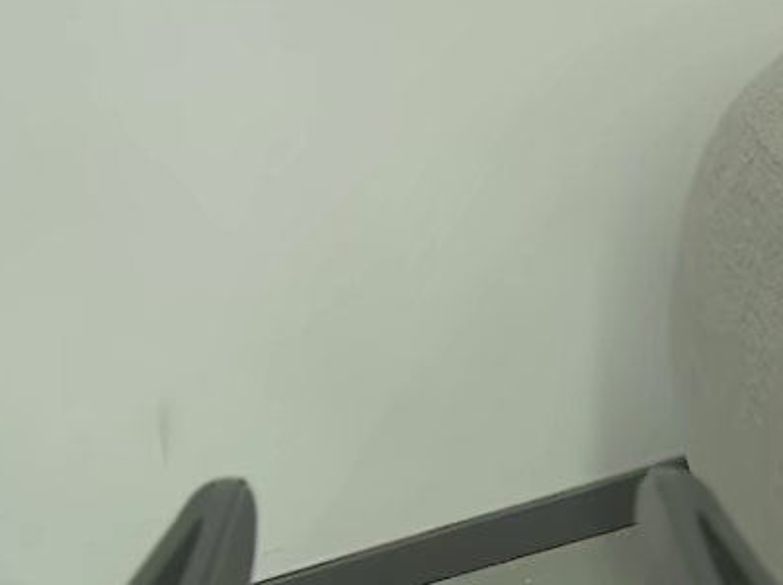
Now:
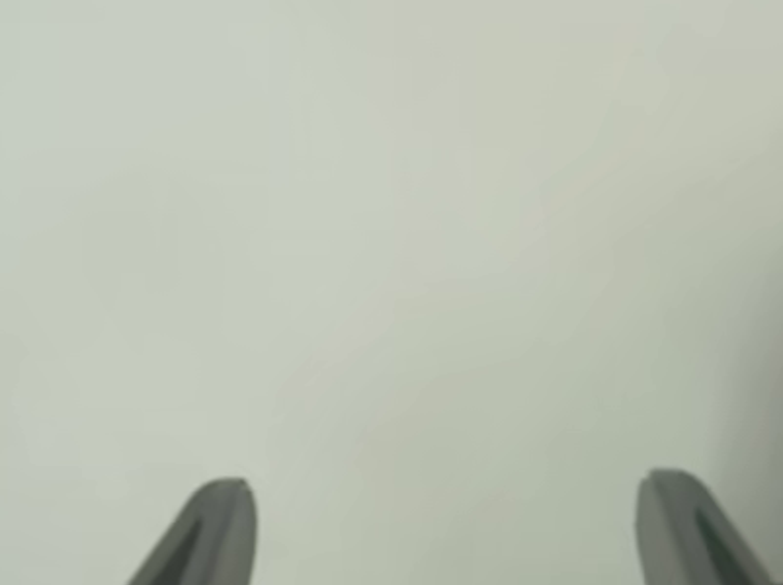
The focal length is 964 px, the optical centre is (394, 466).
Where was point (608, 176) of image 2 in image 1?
[478, 94]
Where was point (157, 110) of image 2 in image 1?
[69, 54]
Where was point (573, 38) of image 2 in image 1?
out of view
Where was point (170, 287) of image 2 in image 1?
[94, 220]
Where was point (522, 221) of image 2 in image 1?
[407, 139]
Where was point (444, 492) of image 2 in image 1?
[360, 396]
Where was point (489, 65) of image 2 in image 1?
out of view
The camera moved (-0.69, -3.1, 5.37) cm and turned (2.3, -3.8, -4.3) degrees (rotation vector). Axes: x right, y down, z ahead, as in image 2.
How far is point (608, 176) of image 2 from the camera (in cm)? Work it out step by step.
Same point in image 1: (478, 94)
Lens distortion: small
Without the rotation = (478, 94) rotated by (-2.3, 3.8, 4.3) degrees = (567, 144)
Shift in x = 567 - 608 = -41 px
Pixels from centre = 567 - 394 = 173 px
Depth = (focal length · move right - pixels from centre · move ahead) / shift = (964 · (-0.69) - 173 · 5.37) / (-41) = (-665.16 - 929.01) / (-41) = -1594.17 / (-41) = 38.9 cm
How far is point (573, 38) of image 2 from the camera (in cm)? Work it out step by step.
Same point in image 1: out of view, so can't triangulate
Depth ≈ 35.6 cm
